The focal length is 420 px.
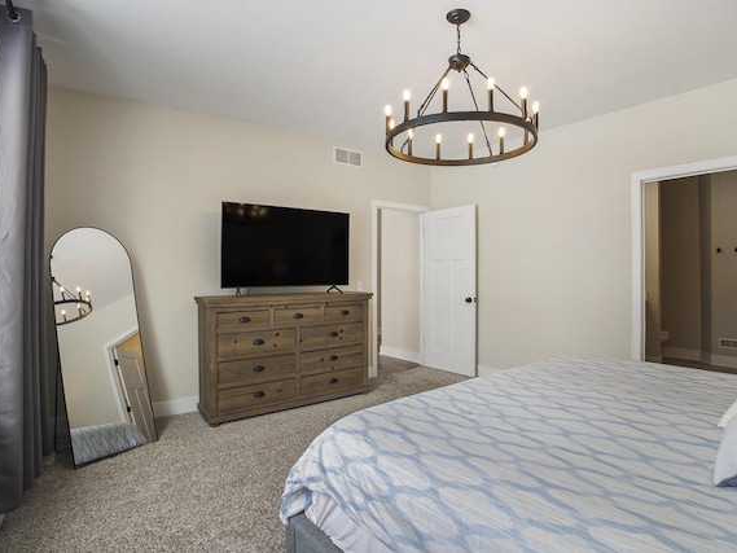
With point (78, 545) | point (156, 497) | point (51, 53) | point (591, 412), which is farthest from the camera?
point (51, 53)

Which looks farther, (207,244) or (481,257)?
(481,257)

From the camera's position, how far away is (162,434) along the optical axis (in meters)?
3.24

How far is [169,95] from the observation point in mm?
3436

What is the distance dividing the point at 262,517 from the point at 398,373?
10.1ft

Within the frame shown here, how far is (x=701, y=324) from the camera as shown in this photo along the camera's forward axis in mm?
5284

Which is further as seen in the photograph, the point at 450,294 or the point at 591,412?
the point at 450,294

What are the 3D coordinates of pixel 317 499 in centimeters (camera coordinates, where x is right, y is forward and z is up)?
(-18, 148, -79)

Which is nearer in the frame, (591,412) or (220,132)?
(591,412)

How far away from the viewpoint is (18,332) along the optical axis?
2085 millimetres

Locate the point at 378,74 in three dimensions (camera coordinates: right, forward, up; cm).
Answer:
(8, 303, 147)

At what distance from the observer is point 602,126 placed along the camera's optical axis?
12.2 ft

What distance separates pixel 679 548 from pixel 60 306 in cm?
351

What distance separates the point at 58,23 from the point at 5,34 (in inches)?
18.0

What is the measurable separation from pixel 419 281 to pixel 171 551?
14.3 feet

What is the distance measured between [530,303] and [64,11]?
429 cm

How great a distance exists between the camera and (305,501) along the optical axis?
154 centimetres

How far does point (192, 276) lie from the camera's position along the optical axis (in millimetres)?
3794

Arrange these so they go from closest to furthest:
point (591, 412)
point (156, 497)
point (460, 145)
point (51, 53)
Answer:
point (591, 412) → point (156, 497) → point (51, 53) → point (460, 145)

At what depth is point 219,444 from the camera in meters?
3.02

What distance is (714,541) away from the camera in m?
0.84

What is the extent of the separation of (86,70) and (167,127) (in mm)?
728

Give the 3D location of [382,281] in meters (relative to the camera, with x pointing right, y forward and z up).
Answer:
(0.23, 6.51, -0.08)
